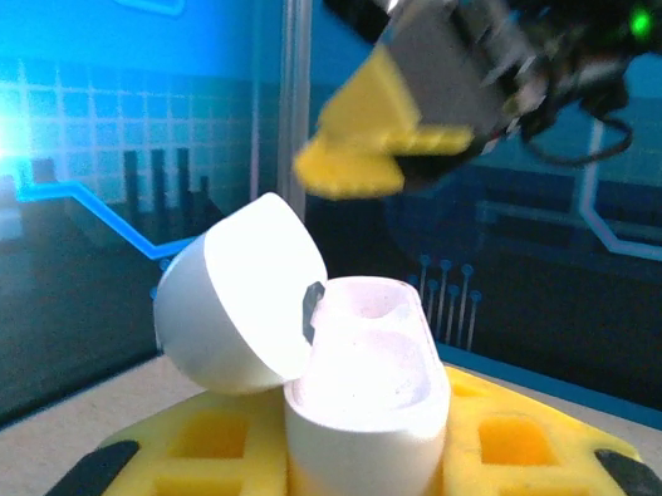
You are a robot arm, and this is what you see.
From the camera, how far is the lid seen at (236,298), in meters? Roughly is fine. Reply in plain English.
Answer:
The z-distance from the camera to the lid seen at (236,298) is 0.06 m.
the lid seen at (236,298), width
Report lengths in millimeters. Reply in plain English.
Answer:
To grasp the lid seen at (236,298), the gripper must open about 21 mm.
